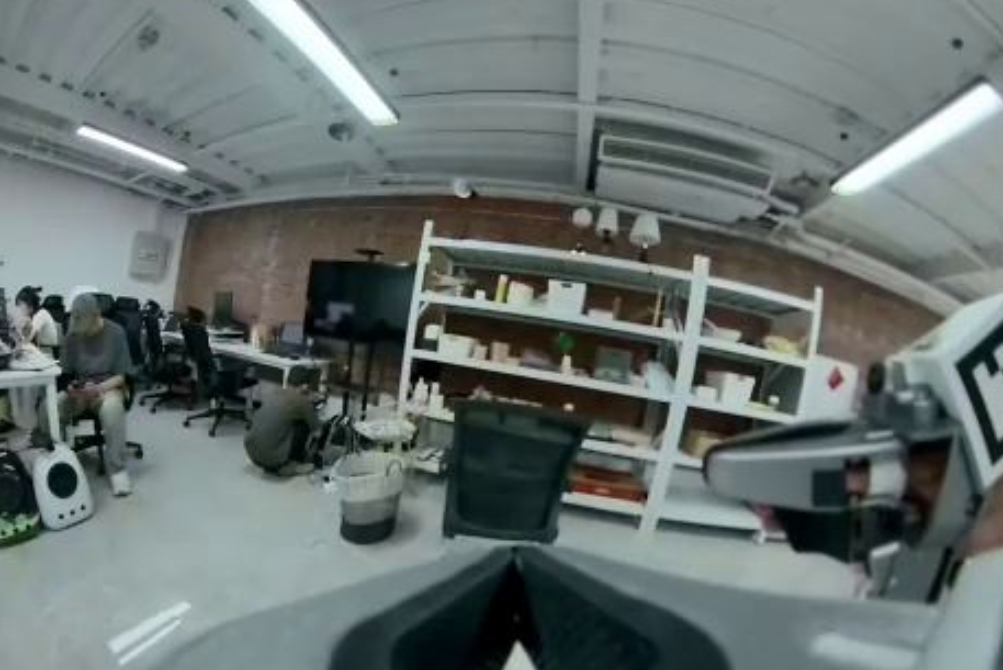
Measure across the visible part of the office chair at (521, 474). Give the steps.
True span ≈ 44.9 cm
Edges: (449, 465), (566, 481)
Span in pixels = √((566 - 449)² + (481 - 465)²) = 118 px
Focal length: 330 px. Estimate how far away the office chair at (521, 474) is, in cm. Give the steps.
Depth = focal length × true span / span in pixels = 330 × 44.9 / 118 = 125.6 cm
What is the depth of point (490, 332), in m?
2.77
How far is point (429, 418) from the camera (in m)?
2.80
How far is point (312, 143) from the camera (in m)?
2.53
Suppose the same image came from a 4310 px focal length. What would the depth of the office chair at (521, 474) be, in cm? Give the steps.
Depth = focal length × true span / span in pixels = 4310 × 44.9 / 118 = 1640.0 cm
